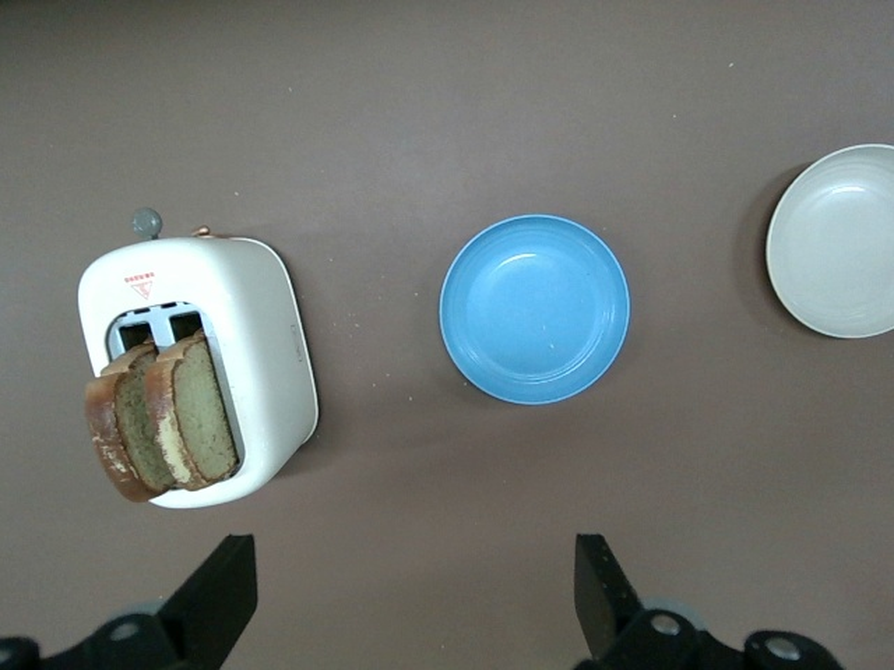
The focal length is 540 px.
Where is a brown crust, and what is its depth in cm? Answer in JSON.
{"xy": [109, 447], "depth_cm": 36.5}
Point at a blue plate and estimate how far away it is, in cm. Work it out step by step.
Position in the image: (535, 299)
Edges: (440, 309), (629, 309)
Span in the image = 629 − 440 = 189 px
Physical span ≈ 19.8 cm
Distance = focal length × physical span ÷ span in the image = 540 × 19.8 ÷ 189 = 56.6 cm
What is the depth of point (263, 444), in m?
0.44
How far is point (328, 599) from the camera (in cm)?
63.5
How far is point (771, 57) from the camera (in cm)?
55.2
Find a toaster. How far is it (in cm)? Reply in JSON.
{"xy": [159, 289], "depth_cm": 42.0}
